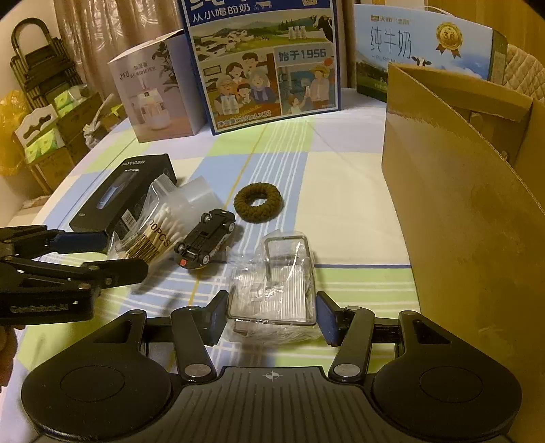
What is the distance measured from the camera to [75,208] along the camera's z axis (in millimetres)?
324

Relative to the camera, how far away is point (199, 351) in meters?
0.067

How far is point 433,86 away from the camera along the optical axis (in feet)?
0.588

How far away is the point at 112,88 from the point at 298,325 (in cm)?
184.2

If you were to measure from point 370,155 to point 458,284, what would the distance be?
0.230m

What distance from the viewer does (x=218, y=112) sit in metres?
0.359

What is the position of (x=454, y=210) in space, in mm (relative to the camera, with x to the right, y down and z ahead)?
(95, -14, 107)

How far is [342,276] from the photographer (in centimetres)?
19.2

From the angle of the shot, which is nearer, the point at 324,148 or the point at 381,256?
the point at 381,256

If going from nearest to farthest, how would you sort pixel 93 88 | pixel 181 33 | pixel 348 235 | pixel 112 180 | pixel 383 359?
1. pixel 383 359
2. pixel 348 235
3. pixel 112 180
4. pixel 181 33
5. pixel 93 88

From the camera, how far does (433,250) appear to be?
13.9 cm

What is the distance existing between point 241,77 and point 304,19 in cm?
13.3

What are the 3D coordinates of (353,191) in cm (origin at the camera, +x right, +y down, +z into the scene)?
(8.7, -4.7, 25.5)

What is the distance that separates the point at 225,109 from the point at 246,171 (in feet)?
0.445

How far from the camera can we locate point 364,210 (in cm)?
23.5

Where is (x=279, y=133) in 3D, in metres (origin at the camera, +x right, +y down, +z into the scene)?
(0.012, -0.151, 0.357)

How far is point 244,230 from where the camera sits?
0.782 ft

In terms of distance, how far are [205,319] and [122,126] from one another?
2.114 ft

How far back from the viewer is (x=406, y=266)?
0.188 metres

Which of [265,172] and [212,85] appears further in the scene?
[212,85]

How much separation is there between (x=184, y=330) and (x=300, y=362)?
10.2 centimetres

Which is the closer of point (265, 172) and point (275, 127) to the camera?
point (265, 172)

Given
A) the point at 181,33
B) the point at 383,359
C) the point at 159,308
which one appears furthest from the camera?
the point at 181,33
